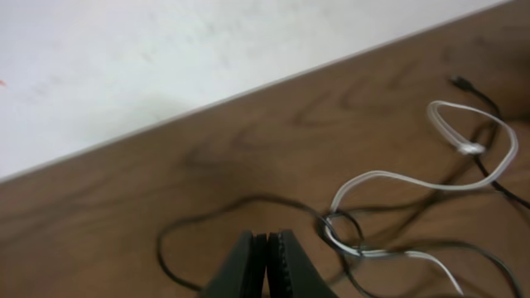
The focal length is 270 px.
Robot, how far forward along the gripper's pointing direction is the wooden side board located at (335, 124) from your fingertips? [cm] Something like 36.2 cm.
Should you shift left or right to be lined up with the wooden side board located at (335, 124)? Right, as far as I can tell.
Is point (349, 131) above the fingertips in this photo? Yes.
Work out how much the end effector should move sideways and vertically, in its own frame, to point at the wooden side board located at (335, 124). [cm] Move the gripper 11.7 cm to the right and 9.3 cm down.
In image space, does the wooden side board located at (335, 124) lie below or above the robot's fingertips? The wooden side board located at (335, 124) appears above the robot's fingertips in the shot.
